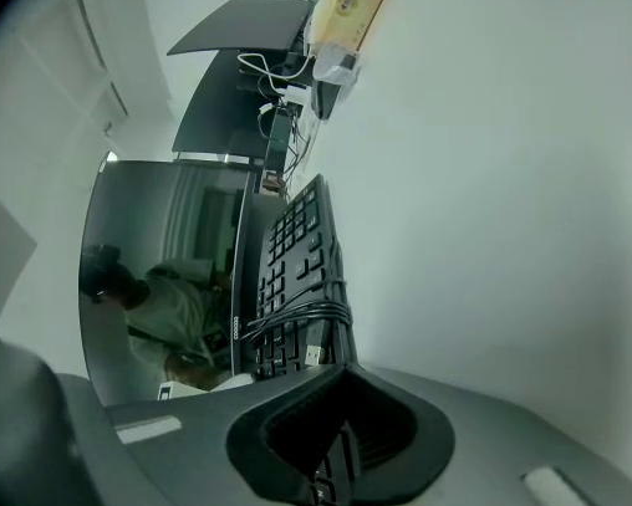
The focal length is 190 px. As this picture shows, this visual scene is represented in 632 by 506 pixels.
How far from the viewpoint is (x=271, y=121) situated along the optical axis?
2.221ft

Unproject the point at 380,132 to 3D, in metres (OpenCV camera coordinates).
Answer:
(0.040, -0.082, 0.111)

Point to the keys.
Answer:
[302, 256]

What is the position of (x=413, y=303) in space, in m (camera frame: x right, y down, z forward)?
(0.041, 0.022, 0.071)

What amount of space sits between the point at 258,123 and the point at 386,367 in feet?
2.80

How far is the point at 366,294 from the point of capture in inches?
4.24

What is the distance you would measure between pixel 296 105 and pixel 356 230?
1.413ft

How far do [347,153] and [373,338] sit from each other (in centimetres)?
15.8

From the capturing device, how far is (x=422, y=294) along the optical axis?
0.07 m

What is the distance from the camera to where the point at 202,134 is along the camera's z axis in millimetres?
616

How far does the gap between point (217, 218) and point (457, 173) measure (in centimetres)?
38.1

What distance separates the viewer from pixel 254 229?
0.45 metres

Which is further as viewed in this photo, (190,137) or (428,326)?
(190,137)

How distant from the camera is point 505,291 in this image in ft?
0.12

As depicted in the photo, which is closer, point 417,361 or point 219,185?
point 417,361

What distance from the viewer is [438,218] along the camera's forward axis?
63mm

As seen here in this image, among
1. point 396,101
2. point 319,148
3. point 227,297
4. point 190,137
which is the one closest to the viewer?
point 396,101

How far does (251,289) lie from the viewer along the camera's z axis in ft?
1.38
